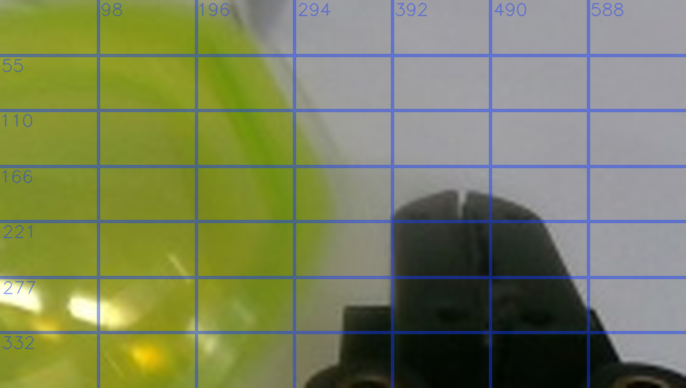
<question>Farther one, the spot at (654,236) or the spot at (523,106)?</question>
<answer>The spot at (523,106)</answer>
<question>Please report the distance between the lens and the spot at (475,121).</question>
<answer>Roughly 0.217 m</answer>
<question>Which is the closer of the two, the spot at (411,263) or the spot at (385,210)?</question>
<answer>The spot at (411,263)</answer>
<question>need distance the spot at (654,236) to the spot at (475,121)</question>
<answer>Roughly 0.056 m</answer>
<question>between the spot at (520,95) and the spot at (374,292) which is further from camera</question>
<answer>The spot at (520,95)</answer>
